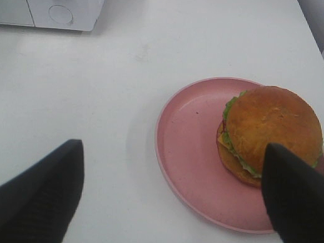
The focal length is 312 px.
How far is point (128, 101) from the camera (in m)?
0.441
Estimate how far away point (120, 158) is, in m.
0.380
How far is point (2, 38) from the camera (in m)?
0.510
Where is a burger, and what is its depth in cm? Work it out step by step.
Pixel: (271, 129)
Endpoints: (218, 151), (316, 116)
Apparent size = √((316 - 218)² + (151 - 116)²) = 104 px
True size ≈ 11.2 cm
Depth = focal length × true size / apparent size = 312 × 11.2 / 104 = 33.6 cm
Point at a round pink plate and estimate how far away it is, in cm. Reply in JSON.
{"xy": [189, 131], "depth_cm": 40.4}
